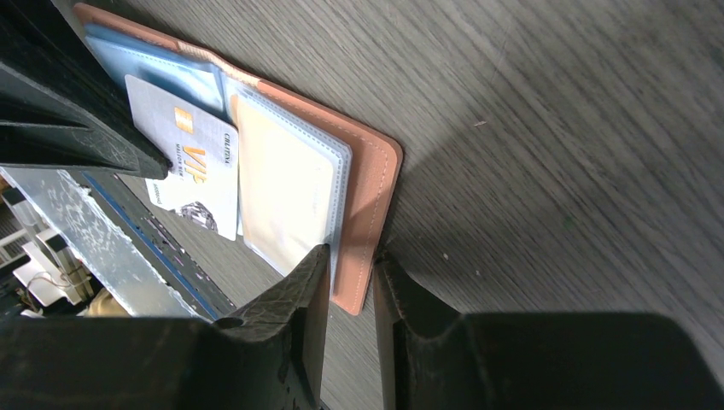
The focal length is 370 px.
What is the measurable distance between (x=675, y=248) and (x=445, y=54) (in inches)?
2.74

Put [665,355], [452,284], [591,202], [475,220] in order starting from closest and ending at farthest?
[665,355] < [591,202] < [475,220] < [452,284]

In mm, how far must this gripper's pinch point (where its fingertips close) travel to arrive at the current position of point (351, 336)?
79

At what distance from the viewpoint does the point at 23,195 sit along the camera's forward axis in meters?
0.678

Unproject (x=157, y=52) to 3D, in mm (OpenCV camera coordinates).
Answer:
(-78, -62, 143)

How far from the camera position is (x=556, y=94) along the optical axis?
3.15 inches

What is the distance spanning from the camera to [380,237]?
5.58 inches

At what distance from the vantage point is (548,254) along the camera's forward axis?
103 mm

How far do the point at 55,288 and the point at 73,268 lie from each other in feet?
0.494

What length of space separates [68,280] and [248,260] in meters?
0.864

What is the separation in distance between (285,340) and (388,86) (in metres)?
0.074

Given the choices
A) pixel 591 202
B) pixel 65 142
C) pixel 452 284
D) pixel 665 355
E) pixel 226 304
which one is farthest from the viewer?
pixel 226 304

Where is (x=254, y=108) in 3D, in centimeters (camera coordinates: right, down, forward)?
(-3.6, -3.5, 12.8)

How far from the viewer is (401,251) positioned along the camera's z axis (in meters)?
0.140

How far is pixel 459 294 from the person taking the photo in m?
0.135

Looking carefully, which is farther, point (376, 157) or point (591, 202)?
point (376, 157)

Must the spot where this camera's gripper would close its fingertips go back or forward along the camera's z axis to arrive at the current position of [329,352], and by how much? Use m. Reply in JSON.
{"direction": "forward", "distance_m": 0.090}

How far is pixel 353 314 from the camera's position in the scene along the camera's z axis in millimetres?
182

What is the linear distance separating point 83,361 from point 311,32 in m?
0.102

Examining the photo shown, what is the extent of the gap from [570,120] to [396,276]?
59 mm

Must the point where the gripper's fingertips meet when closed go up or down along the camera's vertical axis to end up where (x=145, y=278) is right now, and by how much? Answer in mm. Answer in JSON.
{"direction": "down", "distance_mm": 64}

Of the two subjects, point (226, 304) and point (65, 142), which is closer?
point (65, 142)

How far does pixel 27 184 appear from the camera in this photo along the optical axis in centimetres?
58.4

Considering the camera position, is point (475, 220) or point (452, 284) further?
point (452, 284)

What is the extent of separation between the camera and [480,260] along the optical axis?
0.393 ft

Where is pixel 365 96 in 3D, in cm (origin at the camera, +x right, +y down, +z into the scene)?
(0.2, -3.4, 11.0)

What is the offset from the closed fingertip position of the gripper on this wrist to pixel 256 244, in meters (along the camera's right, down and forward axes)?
(-0.048, -0.001, 0.035)
